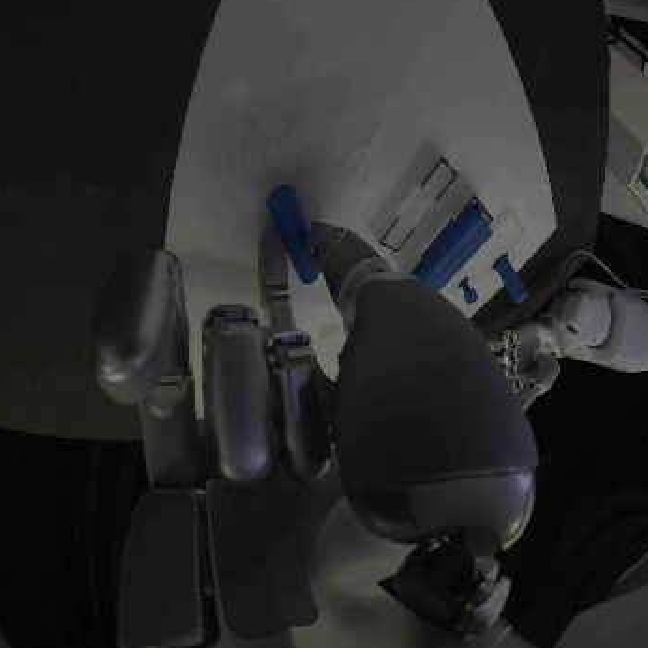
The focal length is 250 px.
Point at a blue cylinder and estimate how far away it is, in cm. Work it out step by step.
Location: (471, 231)
Opposite edges: (440, 233), (467, 259)
Apparent span = sqrt((467 - 440)^2 + (259 - 233)^2) = 37 px
Actual span: about 2.3 cm
Distance = focal length * actual span / apparent span = 250 * 2.3 / 37 = 15.5 cm
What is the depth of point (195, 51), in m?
0.066
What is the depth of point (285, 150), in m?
0.106
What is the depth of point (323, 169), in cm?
11.9
